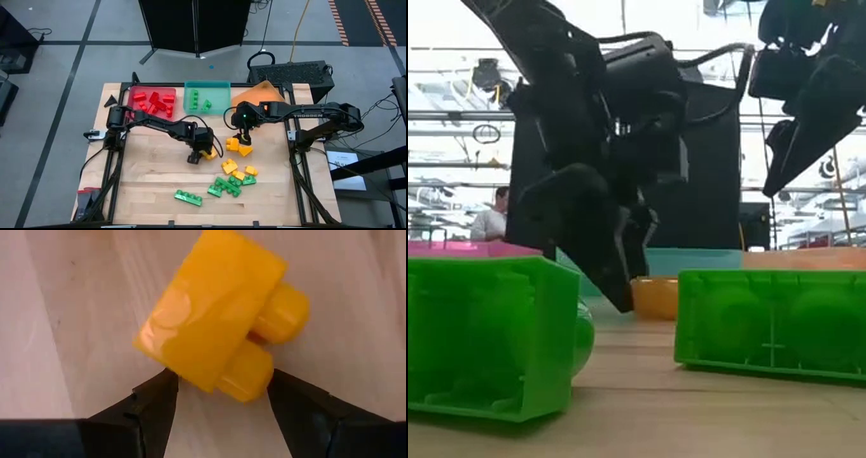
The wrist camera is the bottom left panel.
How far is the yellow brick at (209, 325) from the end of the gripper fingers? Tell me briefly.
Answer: The yellow brick at (209, 325) is located 4.0 centimetres from the end effector's fingertips.
